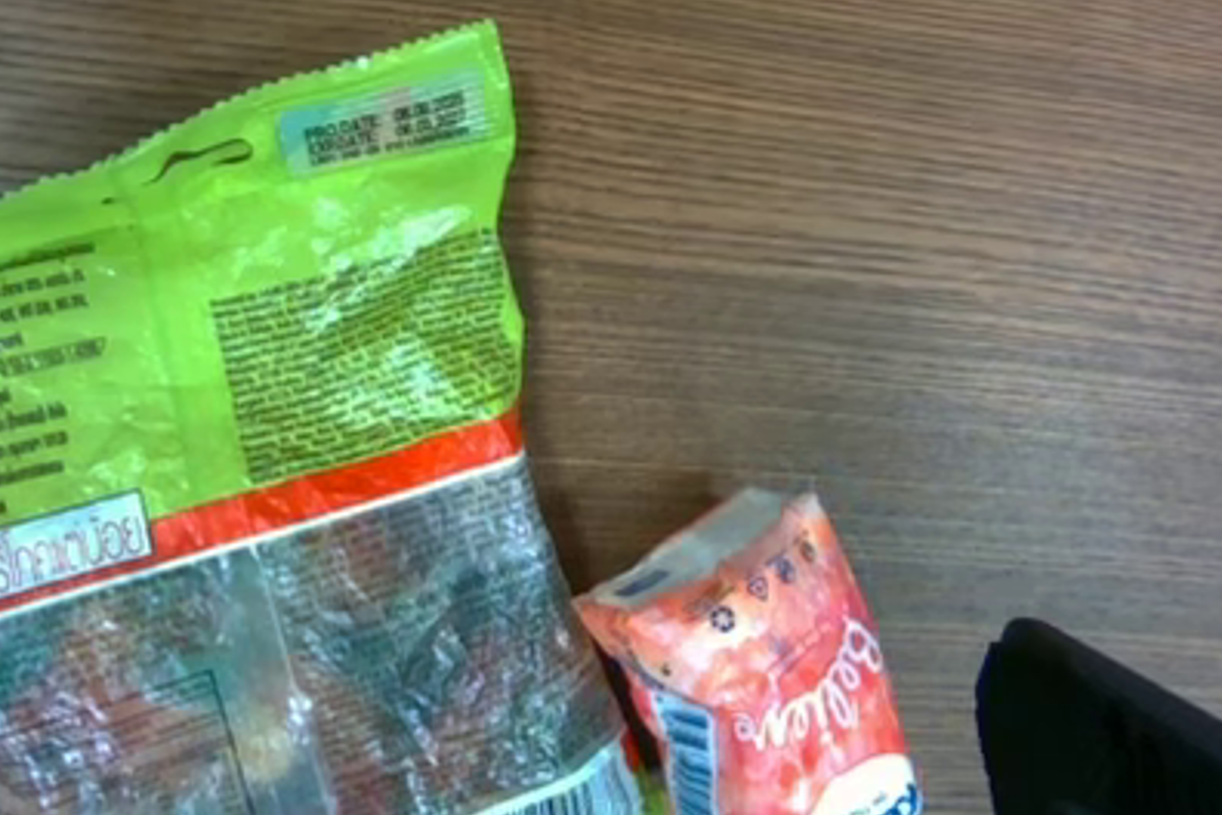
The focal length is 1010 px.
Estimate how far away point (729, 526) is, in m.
0.216
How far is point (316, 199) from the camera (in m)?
0.193
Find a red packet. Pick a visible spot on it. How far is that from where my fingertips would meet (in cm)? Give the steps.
Where the fingertips would meet: at (477, 678), depth ≈ 9.5 cm
Red packet: at (735, 625), depth ≈ 18.5 cm
Forward = object depth - fingertip depth = 18.5 - 9.5 = 9.0 cm
Right of the fingertips ≈ 4.7 cm
Down from the fingertips ≈ 2.2 cm
Distance = √(forward² + right² + down²) = √(9.0² + 4.7² + 2.2²) = 10.4 cm
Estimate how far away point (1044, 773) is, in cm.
8.5
